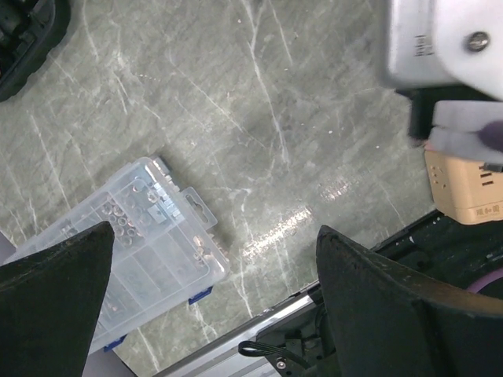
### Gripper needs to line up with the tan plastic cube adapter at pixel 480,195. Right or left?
Right.

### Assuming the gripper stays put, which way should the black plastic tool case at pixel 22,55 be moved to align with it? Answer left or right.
Right.

